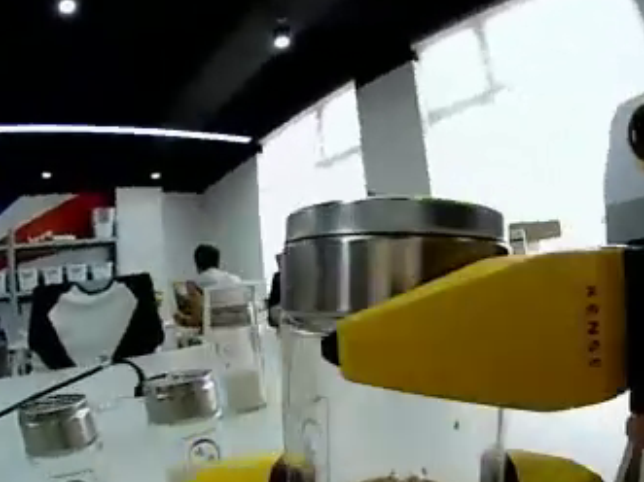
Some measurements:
[request] I'd like the distance from the camera to the point at (240, 41).
A: 3.06m
B: 6.24m
[reply] A
[request] Does the point at (78, 201) lie farther from the camera than the point at (154, 296)?
A: No
B: Yes
[reply] B
[request] Tell me how far into the scene the point at (465, 61) sits, measured from the camera.
A: 4.19m
B: 1.62m
C: 2.60m
[reply] C
[request] Where along the depth axis is the point at (360, 232), counting from the camera?
A: 0.16m
B: 0.04m
C: 0.08m
[reply] C
[request] what is distance of the point at (335, 399) to the camera
A: 0.13m
B: 0.08m
[reply] B
[request] Based on this photo, what's the distance between the point at (240, 41) and the point at (106, 331)?
A: 1.86m
B: 2.71m
C: 3.95m
[reply] B
[request] What's the depth to the point at (106, 331)?
A: 0.71m
B: 1.12m
[reply] B
